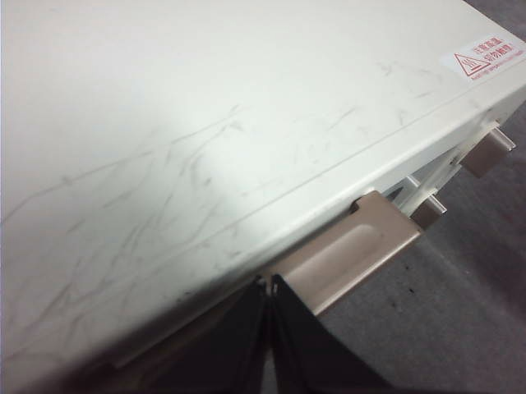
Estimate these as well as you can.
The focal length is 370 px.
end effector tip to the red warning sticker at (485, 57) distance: 6.8 inches.
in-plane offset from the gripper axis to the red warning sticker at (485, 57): Right: 4.7 inches, then up: 2.8 inches.
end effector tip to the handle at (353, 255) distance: 1.4 inches.
